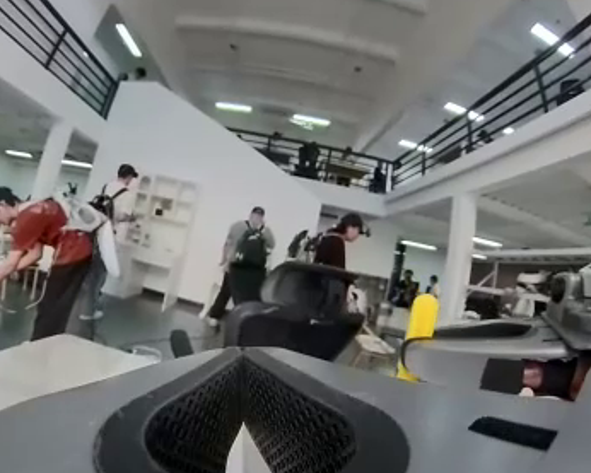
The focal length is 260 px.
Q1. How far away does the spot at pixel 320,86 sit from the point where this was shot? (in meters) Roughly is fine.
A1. 6.4

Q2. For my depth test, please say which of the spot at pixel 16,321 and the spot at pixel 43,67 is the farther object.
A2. spot at pixel 43,67

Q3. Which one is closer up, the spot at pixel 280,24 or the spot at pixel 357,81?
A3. spot at pixel 280,24

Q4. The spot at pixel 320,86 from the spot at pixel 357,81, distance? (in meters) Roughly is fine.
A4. 1.0

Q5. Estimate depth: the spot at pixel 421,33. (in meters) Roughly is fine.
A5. 4.3

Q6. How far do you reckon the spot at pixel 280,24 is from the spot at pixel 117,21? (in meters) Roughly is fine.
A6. 3.5

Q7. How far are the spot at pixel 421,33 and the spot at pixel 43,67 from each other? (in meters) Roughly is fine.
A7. 6.5

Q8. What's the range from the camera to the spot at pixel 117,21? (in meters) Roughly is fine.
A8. 3.5

